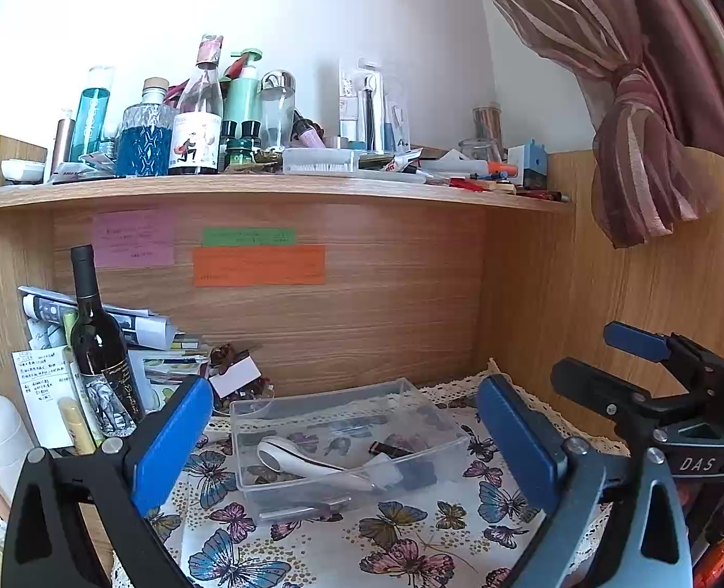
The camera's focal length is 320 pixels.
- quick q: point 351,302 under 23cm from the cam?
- no
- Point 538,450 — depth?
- about 6.7cm
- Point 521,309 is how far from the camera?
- about 51.3cm
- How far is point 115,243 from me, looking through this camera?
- about 38.2cm
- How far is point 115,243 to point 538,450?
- about 54.3cm
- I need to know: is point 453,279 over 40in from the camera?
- no
